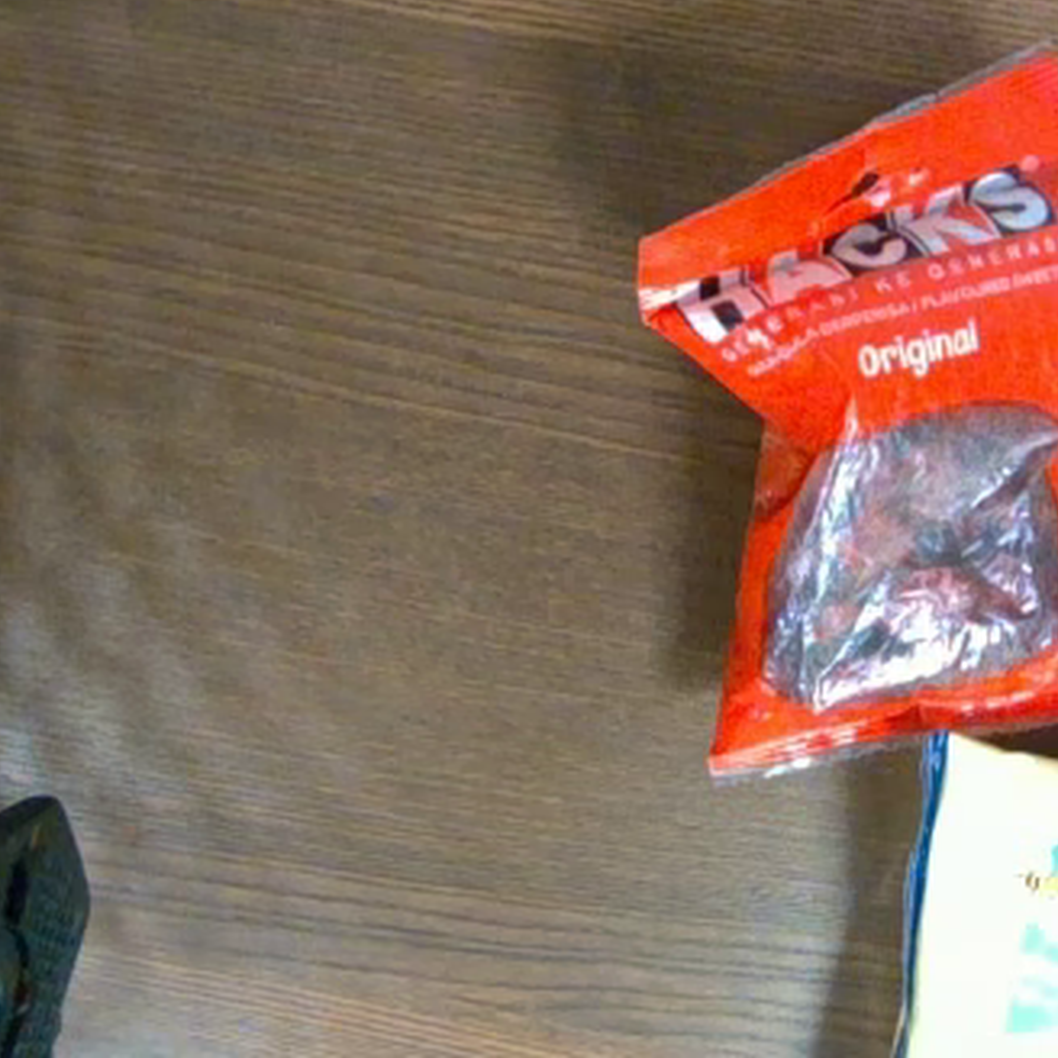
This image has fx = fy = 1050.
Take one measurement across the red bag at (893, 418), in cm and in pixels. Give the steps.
Physical span: about 14.2 cm
Opposite edges: (850, 136), (940, 726)
Span in the image = sqrt((940 - 850)^2 + (726 - 136)^2) = 597 px
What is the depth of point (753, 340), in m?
0.226
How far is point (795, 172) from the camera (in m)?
0.227
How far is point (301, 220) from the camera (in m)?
0.282
